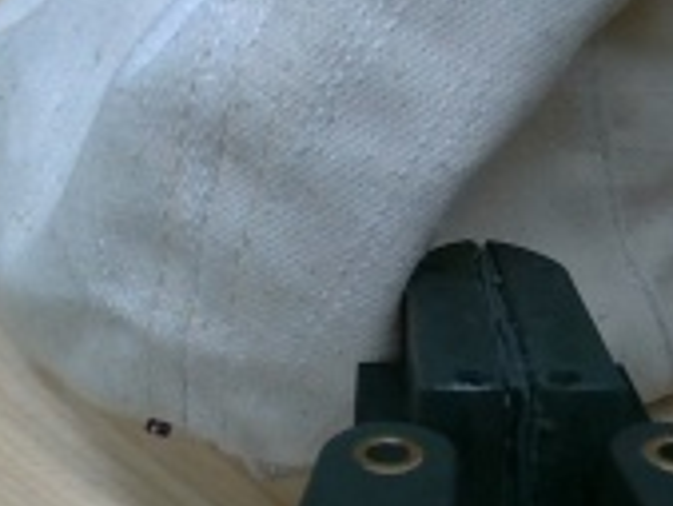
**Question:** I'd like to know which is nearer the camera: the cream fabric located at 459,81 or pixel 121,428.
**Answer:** the cream fabric located at 459,81

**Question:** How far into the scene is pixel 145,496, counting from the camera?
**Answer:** about 15.1 centimeters

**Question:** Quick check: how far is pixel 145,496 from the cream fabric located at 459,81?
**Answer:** about 9.7 centimeters

